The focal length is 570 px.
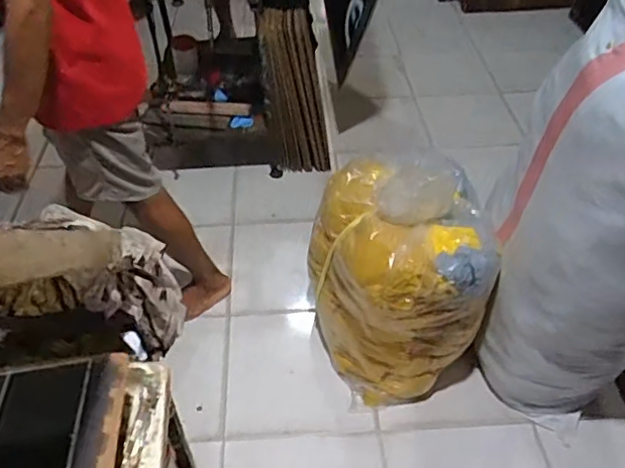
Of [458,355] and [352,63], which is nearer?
[458,355]

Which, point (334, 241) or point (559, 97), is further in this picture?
point (334, 241)

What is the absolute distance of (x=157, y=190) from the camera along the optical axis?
4.731 feet

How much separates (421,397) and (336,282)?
0.385 m

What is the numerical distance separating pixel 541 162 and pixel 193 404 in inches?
42.07

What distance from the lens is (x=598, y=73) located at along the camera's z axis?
1.159 meters

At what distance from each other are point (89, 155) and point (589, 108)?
3.568 feet

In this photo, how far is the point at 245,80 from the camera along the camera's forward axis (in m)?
2.355

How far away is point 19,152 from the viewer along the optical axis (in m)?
1.155

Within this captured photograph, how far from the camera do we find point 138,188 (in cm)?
142.0

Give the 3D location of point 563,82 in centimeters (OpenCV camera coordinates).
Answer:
(55.3, -33.4, 127.2)

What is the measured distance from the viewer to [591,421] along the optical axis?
4.952ft

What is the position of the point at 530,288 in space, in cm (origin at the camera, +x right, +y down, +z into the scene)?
(47.5, 12.0, 125.9)

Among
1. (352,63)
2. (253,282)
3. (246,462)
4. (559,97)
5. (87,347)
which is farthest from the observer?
(352,63)

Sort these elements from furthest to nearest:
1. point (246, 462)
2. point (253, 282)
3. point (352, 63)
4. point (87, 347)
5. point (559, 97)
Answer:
point (352, 63)
point (253, 282)
point (246, 462)
point (559, 97)
point (87, 347)

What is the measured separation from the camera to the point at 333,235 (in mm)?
1452

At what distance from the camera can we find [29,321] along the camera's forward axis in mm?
863

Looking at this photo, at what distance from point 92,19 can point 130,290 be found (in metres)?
0.674

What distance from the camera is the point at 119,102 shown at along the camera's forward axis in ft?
4.324

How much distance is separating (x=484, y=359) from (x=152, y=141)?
55.93 inches

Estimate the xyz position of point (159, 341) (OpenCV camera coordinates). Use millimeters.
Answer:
(-229, 160, 854)

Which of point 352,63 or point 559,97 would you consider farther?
point 352,63

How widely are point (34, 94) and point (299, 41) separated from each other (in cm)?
112.3
